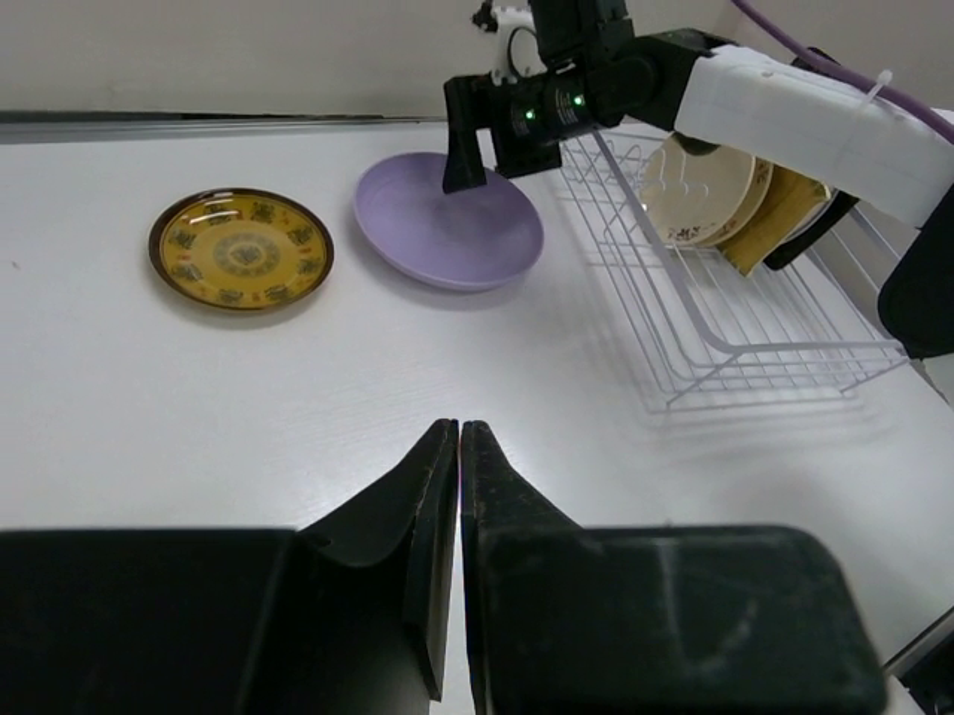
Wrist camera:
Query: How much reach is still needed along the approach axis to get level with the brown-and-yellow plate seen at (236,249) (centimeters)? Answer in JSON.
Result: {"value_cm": 32.3}
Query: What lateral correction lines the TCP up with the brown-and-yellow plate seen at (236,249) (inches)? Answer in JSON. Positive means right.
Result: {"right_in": -8.3}
